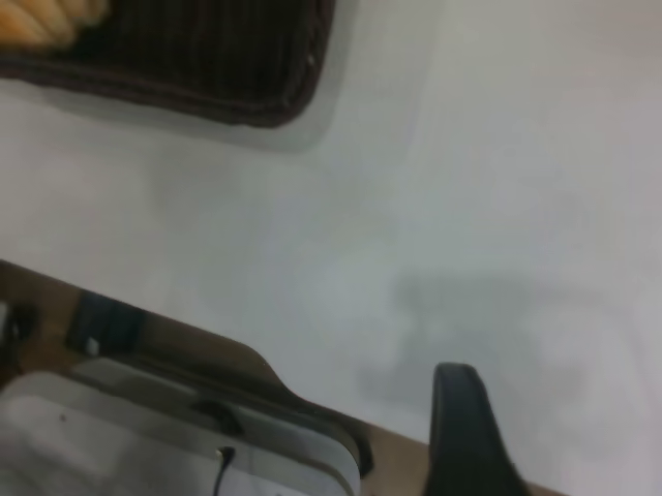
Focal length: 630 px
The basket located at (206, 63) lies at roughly 49.0 cm from the camera.
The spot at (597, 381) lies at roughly 47.8 cm from the camera.
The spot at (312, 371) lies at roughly 49.7 cm from the camera.
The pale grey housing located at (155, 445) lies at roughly 82.9 cm from the camera.
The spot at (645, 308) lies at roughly 47.7 cm from the camera.
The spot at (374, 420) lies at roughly 49.1 cm from the camera.
